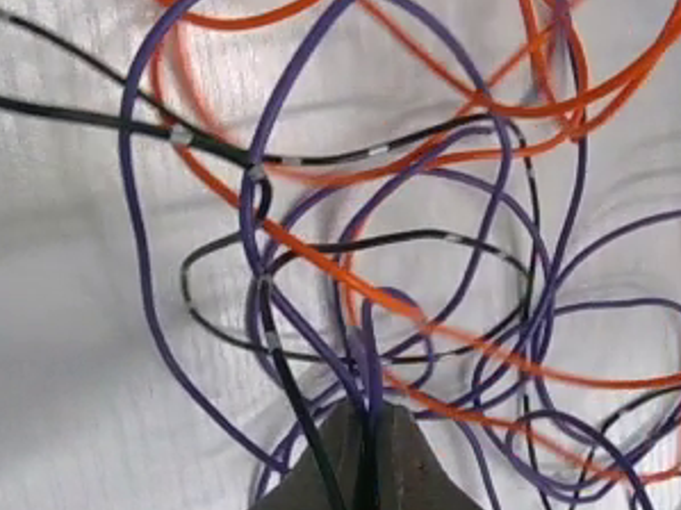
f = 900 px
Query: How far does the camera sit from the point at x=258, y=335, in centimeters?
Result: 18.6 centimeters
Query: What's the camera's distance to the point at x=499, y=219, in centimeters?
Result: 20.8 centimeters
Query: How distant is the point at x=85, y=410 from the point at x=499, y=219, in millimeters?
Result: 101 millimeters
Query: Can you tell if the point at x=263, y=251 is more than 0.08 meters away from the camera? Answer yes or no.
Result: yes
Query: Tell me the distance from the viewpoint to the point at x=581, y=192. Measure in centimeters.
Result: 21.2 centimeters
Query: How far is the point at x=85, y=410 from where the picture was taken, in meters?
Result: 0.173 meters
